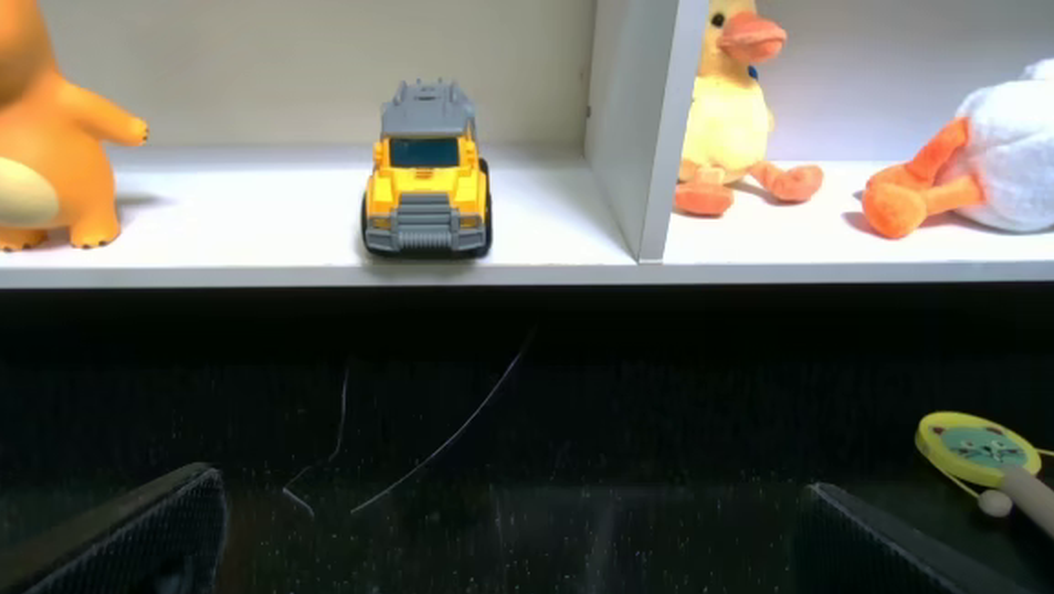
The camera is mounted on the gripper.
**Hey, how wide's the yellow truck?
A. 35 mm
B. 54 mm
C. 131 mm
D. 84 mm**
B. 54 mm

